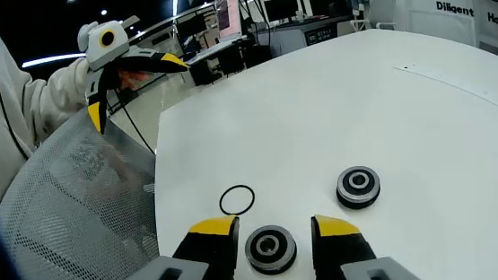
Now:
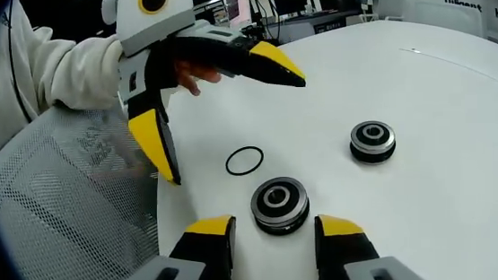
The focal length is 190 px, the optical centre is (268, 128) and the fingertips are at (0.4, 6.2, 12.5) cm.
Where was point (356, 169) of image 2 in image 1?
[343, 214]
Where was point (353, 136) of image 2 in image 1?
[340, 184]
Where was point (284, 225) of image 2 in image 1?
[275, 268]
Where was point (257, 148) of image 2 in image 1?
[249, 187]
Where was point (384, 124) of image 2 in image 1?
[369, 169]
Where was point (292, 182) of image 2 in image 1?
[280, 231]
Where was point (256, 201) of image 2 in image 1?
[249, 247]
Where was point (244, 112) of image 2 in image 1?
[234, 144]
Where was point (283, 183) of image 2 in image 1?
[273, 232]
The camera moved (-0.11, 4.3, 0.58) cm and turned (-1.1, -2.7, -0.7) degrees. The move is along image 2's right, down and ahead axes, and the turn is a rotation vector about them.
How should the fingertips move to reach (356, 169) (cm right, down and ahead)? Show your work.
Match in image 1: (343, 214)
Lens distortion: too large to triangulate
Estimated depth ≈ 14.9 cm
Right of the camera ≈ 7.6 cm
Down from the camera ≈ 3.5 cm
Offset = (right, down, depth) − fingertips = (7.6, 3.5, 14.9) − (0.4, 6.2, 12.5) = (7.2, -2.7, 2.4) cm
If I closed now, would that point be between the fingertips? no
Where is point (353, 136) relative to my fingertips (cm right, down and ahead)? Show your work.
Match in image 1: (340, 184)
Lens distortion: too large to triangulate
Estimated depth ≈ 15.7 cm
Right of the camera ≈ 7.6 cm
Down from the camera ≈ 0.8 cm
Offset = (right, down, depth) − fingertips = (7.6, 0.8, 15.7) − (0.4, 6.2, 12.5) = (7.2, -5.4, 3.2) cm
If I closed now, would that point be between the fingertips? no
